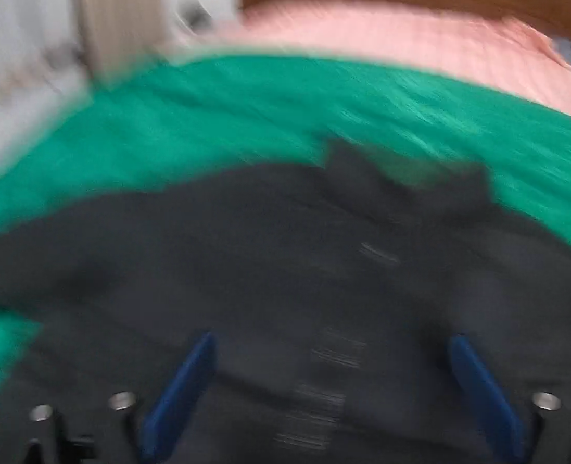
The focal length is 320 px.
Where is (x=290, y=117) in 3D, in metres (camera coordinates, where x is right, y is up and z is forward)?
(0.004, 0.212, 0.568)

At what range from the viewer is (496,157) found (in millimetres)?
462

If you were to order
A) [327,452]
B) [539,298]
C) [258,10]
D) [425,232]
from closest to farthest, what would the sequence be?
[327,452] → [539,298] → [425,232] → [258,10]

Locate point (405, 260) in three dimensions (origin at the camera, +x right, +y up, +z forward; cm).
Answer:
(11.0, -2.6, 27.8)

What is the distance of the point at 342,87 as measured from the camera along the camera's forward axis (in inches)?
27.18

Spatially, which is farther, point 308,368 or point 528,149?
point 528,149

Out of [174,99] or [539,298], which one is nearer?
[539,298]

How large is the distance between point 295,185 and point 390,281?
6.46 inches

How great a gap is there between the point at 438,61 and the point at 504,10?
73.6 cm

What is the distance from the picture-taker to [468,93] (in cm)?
72.0

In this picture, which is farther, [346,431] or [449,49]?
[449,49]

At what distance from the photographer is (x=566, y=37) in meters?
0.934

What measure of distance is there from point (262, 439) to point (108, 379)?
127mm

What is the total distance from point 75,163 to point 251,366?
54.1 cm

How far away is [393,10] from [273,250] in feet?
4.943

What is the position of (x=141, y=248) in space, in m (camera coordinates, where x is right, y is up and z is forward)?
(-0.148, -0.016, 0.302)

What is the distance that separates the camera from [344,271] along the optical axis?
10.92 inches

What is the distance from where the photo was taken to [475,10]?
109.8cm

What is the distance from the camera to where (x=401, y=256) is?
11.10 inches

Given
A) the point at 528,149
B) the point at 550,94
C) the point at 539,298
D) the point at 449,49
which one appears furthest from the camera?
the point at 449,49

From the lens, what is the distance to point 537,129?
0.573 meters

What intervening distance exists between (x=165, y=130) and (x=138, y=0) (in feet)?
6.588

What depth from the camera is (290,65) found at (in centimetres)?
81.5
